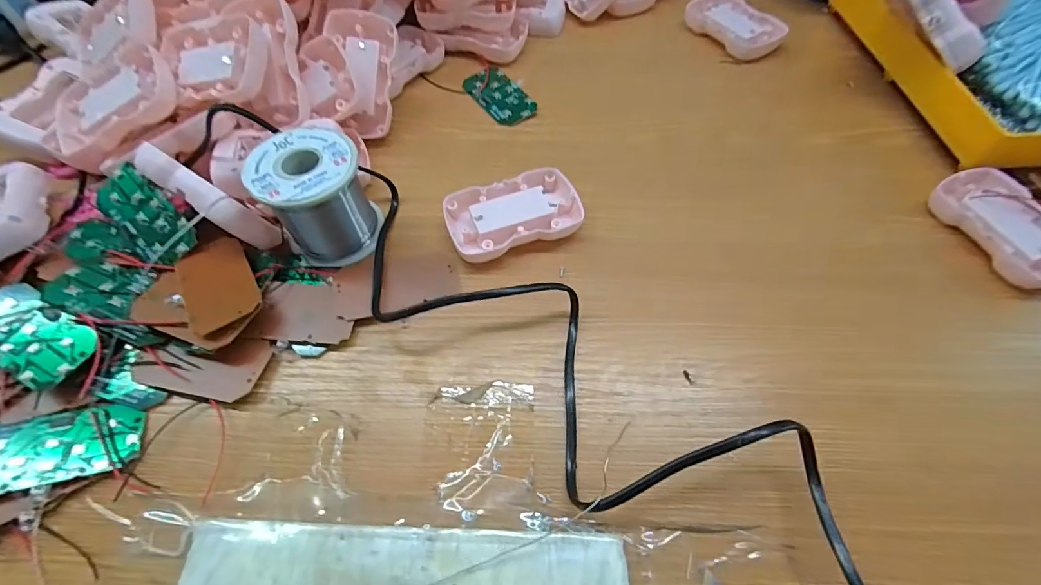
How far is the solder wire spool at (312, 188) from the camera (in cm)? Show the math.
Edges: (270, 136), (370, 253)
Real size ≈ 9.6 cm
Size in pixels = √((370 − 270)² + (253 − 136)²) = 154 px
Focal length ≈ 440 px
Depth = focal length × real size ÷ size in pixels = 440 × 9.6 ÷ 154 = 27.4 cm
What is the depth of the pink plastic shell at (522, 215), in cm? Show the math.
Edges: (449, 235), (579, 195)
Real size ≈ 9.3 cm
Size in pixels = √((579 − 449)² + (235 − 195)²) = 136 px
Depth = focal length × real size ÷ size in pixels = 440 × 9.3 ÷ 136 = 30.1 cm
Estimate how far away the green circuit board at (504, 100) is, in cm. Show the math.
Edges: (476, 73), (526, 120)
Real size ≈ 5.8 cm
Size in pixels = √((526 − 476)² + (120 − 73)²) = 69 px
Depth = focal length × real size ÷ size in pixels = 440 × 5.8 ÷ 69 = 37.0 cm
